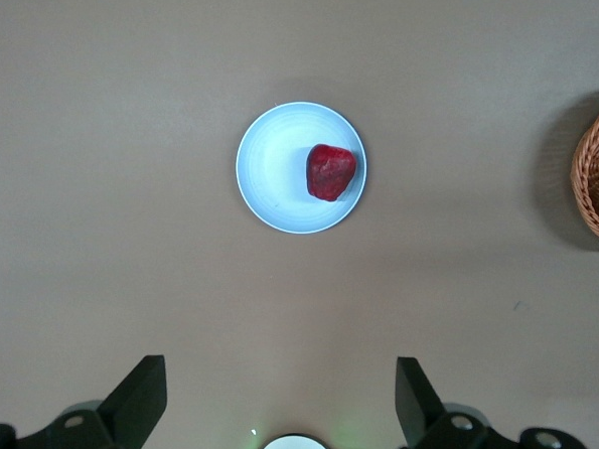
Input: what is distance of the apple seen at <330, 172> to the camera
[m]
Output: 0.569
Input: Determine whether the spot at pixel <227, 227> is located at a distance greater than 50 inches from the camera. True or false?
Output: false
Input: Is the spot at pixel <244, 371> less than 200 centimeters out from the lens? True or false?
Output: true
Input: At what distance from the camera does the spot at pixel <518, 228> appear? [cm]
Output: 61.7
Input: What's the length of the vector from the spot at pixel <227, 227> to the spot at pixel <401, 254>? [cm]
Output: 29.0
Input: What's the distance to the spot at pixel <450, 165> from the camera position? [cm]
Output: 60.6
